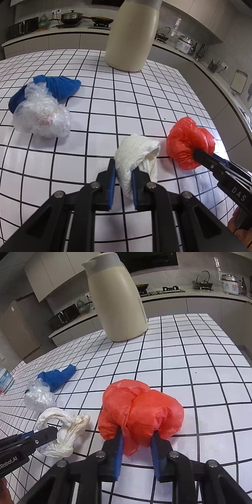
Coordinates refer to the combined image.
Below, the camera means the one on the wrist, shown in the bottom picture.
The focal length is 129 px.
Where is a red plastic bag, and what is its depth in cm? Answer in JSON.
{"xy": [141, 411], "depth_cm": 10.9}
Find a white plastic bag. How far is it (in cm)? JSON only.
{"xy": [63, 428], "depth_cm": 14.4}
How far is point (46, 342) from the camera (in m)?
1.65
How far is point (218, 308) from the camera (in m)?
0.99
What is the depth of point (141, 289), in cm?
123.3
